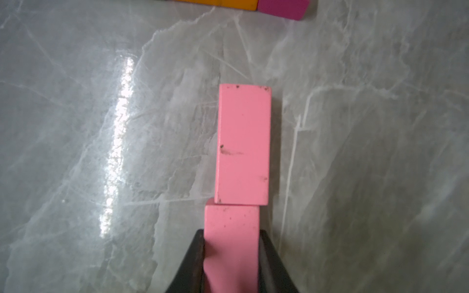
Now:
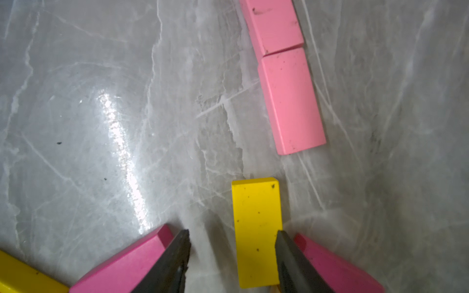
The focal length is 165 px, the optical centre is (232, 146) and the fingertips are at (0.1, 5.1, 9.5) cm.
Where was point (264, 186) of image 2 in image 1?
out of view
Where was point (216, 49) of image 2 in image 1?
[179, 141]
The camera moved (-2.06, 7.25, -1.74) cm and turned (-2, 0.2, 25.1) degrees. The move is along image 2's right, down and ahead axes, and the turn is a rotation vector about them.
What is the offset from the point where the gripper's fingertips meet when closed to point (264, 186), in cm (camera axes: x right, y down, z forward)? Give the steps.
Match in image 1: out of view, so can't triangulate
Depth by eye ~ 10.2 cm
Right of the camera ~ 1.9 cm
Down from the camera ~ 2.3 cm
From the fingertips = (right, down, depth) - fingertips = (1.9, 2.3, 10.2) - (0.1, 5.1, 9.5) = (1.8, -2.8, 0.7) cm
Is that point where the fingertips would close? no
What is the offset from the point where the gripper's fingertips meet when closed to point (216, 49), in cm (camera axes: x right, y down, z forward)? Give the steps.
Match in image 1: (179, 141)
Lens distortion: small
Without the rotation = (179, 141) rotated by (2, -0.2, -25.1) degrees = (180, 159)
Disparity in y = 159 - 49 = 110 px
Pixels from centre = 159 - 146 = 13 px
Depth = (focal length * move down - pixels from centre * move ahead) / disparity = (165 * 7.25 - 13 * (-1.74)) / 110 = (1196.25 - (-22.62)) / 110 = 1218.87 / 110 = 11.1 cm
Right of the camera ~ -1.1 cm
Down from the camera ~ -6.0 cm
From the fingertips = (right, down, depth) - fingertips = (-1.1, -6.0, 11.1) - (0.1, 5.1, 9.5) = (-1.2, -11.1, 1.6) cm
Is that point where the fingertips would close? no
